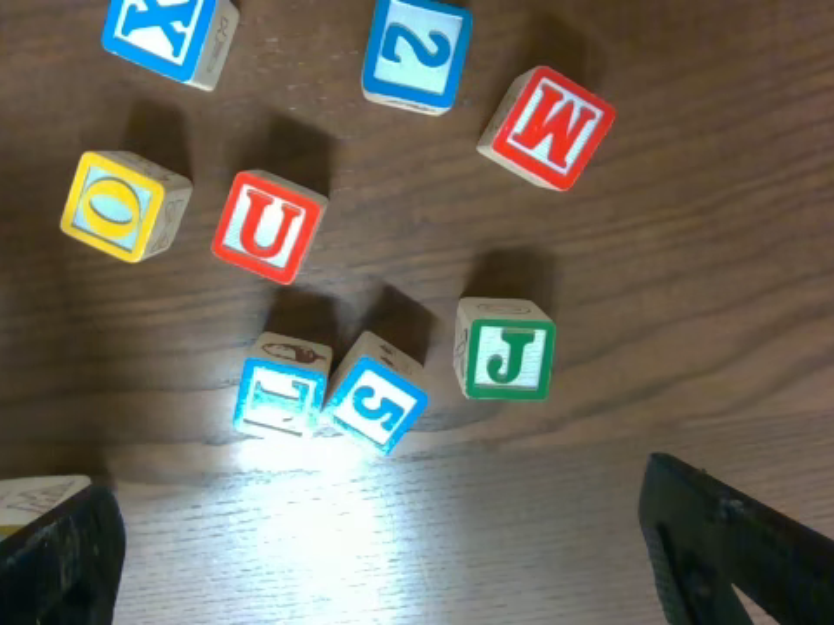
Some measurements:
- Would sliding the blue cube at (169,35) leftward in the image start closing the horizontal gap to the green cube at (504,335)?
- no
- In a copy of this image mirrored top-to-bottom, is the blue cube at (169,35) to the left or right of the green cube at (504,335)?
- left
